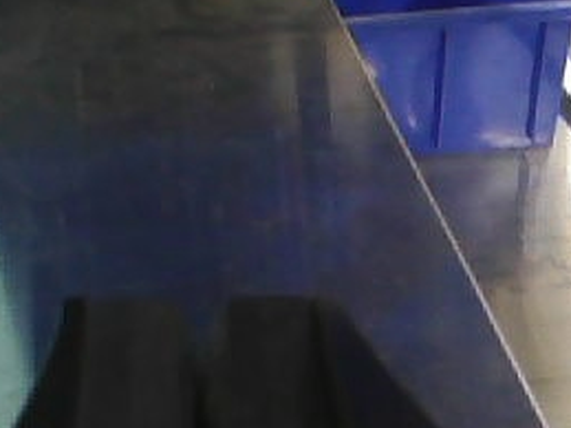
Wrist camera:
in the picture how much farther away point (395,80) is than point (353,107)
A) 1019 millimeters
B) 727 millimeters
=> B
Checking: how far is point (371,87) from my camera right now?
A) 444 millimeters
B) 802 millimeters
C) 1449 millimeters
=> A
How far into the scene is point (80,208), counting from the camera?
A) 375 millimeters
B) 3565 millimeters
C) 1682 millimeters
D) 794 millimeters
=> A
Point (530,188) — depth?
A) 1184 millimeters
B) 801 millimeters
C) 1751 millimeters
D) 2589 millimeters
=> A
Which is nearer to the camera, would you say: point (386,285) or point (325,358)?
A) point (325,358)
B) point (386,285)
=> A
